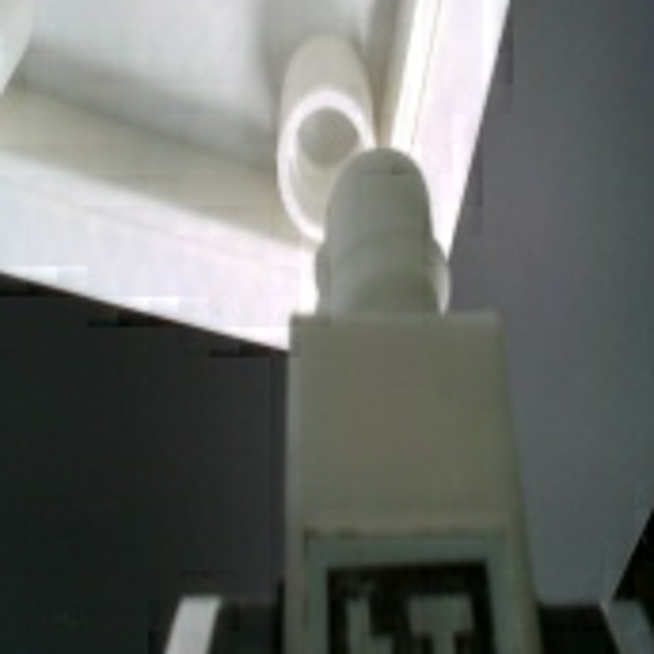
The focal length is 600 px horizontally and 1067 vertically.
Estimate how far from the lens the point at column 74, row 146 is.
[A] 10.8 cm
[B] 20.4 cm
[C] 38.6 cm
B

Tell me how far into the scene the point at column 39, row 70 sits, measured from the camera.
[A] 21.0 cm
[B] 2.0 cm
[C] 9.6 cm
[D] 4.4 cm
A

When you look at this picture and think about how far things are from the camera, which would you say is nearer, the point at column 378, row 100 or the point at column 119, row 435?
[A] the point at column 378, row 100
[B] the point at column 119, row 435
A

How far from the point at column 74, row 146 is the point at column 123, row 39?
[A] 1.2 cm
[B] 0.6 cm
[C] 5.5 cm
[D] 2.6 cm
D

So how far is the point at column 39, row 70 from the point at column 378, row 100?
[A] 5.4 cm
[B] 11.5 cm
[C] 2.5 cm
B

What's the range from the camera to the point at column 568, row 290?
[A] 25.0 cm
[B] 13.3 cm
A

